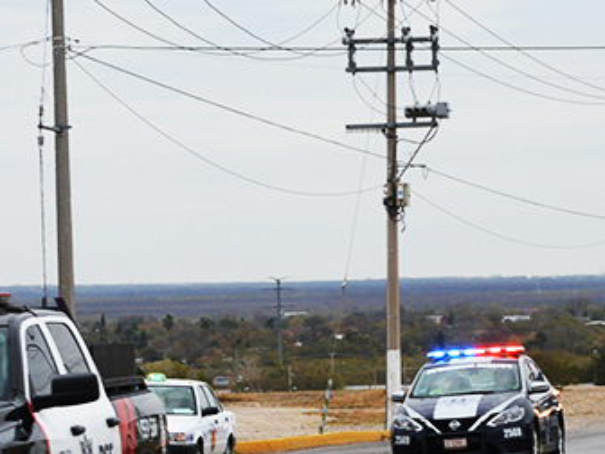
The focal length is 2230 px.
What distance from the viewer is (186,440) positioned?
32880mm

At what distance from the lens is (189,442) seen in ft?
108

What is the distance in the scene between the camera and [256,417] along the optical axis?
59729 millimetres

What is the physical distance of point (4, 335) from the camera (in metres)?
13.5

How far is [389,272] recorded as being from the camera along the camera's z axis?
5214cm

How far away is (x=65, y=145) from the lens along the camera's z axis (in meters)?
37.3

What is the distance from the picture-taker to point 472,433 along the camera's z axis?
30586 mm

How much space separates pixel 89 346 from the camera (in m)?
15.8

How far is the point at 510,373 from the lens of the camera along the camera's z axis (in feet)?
105
